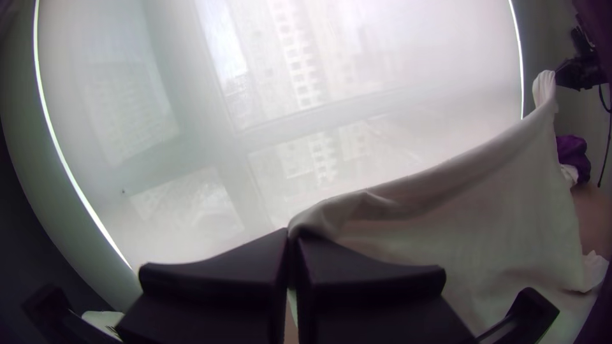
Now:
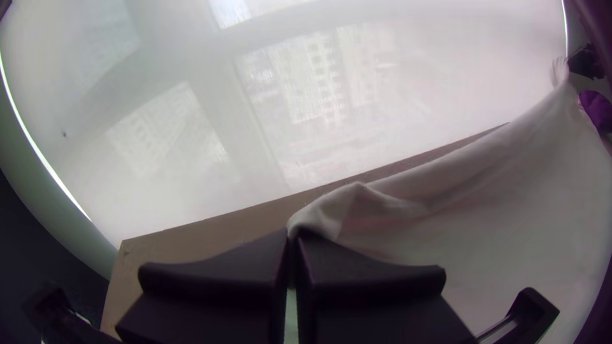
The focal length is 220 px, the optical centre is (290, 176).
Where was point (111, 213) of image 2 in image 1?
[146, 251]
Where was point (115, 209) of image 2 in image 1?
[150, 249]
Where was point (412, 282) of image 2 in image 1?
on the gripper
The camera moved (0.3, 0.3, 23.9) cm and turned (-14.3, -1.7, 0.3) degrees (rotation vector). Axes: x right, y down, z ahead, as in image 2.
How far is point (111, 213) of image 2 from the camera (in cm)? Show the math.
In image 1: (146, 251)
Lens distortion: too large to triangulate
Depth by eye ≈ 45.6 cm
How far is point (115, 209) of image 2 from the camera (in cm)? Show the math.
In image 1: (150, 249)
Lens distortion: too large to triangulate
Depth by eye ≈ 45.1 cm
